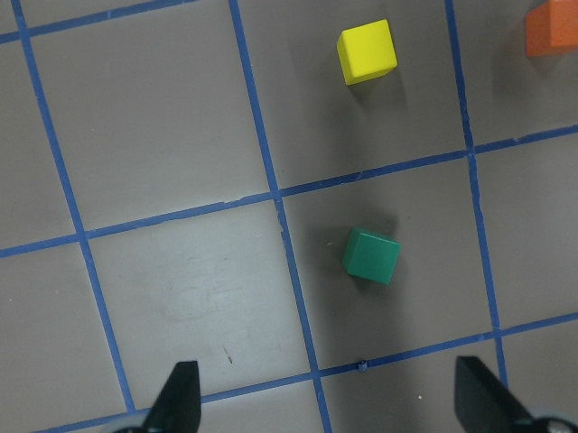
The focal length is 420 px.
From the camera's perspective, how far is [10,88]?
0.48m

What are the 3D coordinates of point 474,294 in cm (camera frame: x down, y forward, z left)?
(10.1, 53.6, -23.3)

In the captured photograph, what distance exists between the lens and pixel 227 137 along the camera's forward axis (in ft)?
1.63

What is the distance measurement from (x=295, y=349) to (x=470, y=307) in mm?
232

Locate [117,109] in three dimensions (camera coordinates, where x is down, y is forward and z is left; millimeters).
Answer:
(-125, 489, 205)

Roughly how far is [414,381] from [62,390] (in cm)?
45.6

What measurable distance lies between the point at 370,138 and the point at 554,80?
23.2 cm

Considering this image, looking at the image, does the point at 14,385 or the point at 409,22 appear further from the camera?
the point at 14,385

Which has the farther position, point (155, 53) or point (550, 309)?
point (550, 309)

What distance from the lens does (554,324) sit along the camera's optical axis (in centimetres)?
54.6

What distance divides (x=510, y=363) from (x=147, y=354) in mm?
474

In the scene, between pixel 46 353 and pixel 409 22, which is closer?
pixel 409 22

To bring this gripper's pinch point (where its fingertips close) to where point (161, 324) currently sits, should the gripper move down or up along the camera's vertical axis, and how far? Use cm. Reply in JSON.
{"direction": "down", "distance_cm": 7.8}

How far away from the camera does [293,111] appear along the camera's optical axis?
19.55 inches

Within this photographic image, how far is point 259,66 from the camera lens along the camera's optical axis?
0.49 m

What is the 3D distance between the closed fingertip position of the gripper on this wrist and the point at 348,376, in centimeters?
41.8

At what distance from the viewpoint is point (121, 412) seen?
1.772 feet

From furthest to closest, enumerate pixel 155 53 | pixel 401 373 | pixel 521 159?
pixel 401 373
pixel 521 159
pixel 155 53

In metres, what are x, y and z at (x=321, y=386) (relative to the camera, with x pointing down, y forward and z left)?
(0.223, 0.546, -0.038)

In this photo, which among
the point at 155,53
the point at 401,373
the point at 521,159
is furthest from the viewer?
the point at 401,373

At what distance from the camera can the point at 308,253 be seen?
0.52 meters

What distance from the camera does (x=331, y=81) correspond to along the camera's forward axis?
49.3cm

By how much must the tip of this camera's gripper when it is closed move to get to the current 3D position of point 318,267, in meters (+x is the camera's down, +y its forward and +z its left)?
(0.006, 0.363, -0.020)

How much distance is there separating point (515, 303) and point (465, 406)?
1.534 feet

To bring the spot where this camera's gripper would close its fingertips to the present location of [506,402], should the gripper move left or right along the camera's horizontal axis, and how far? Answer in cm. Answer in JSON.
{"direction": "right", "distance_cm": 4.6}

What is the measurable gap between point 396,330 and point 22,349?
0.48 metres

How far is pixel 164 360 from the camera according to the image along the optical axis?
0.53 metres
